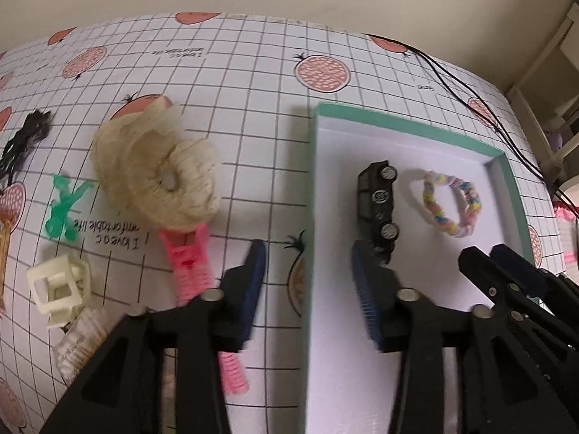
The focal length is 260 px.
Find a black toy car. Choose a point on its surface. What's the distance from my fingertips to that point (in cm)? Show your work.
Where the fingertips would meet: pixel (306, 248), depth ≈ 13.1 cm
Black toy car: pixel (376, 227), depth ≈ 16.6 cm
Ahead = object depth − fingertip depth = 16.6 − 13.1 = 3.5 cm
Right of the fingertips ≈ 4.7 cm
Down from the fingertips ≈ -0.5 cm
Distance = √(ahead² + right² + down²) = √(3.5² + 4.7² + (-0.5)²) = 5.9 cm
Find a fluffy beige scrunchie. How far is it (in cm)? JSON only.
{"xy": [157, 175], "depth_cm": 13.8}
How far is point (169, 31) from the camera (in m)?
0.262
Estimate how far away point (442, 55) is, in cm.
32.8
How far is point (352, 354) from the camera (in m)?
0.141
